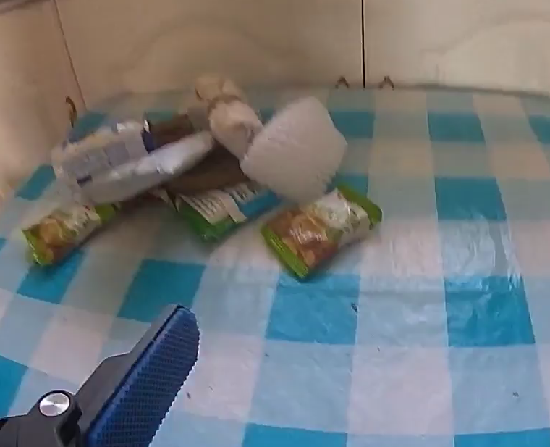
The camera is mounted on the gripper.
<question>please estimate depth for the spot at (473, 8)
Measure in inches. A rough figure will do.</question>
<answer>The camera is separated from the spot at (473, 8) by 16 inches.</answer>
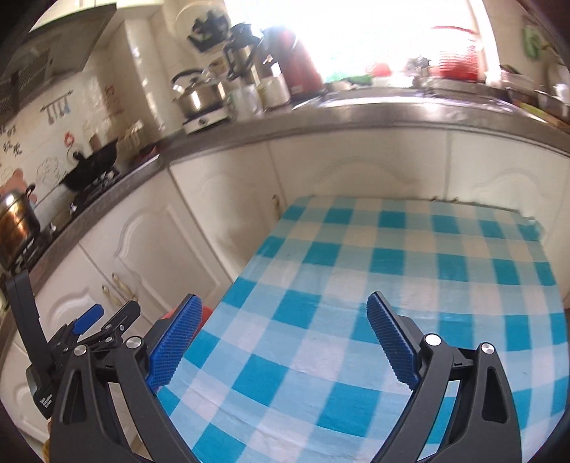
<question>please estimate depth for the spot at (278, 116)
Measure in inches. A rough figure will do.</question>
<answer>The camera is separated from the spot at (278, 116) by 16 inches.</answer>
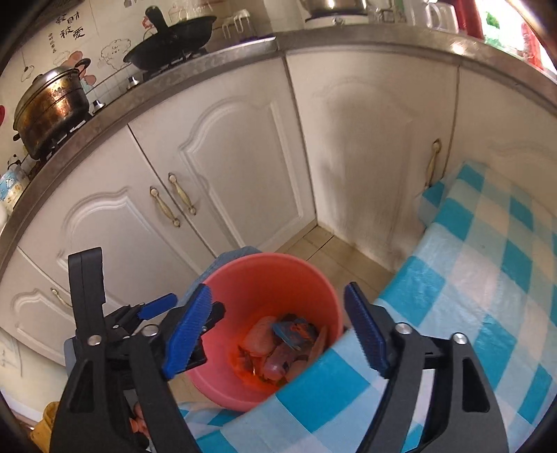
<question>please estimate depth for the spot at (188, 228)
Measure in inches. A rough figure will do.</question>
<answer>The camera is separated from the spot at (188, 228) by 21 inches.</answer>
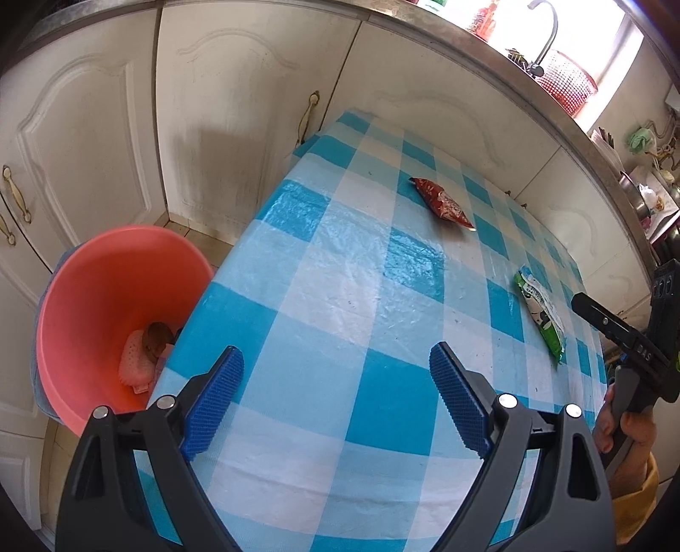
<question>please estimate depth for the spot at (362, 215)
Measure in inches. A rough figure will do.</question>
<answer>The camera is separated from the spot at (362, 215) by 8 inches.</answer>
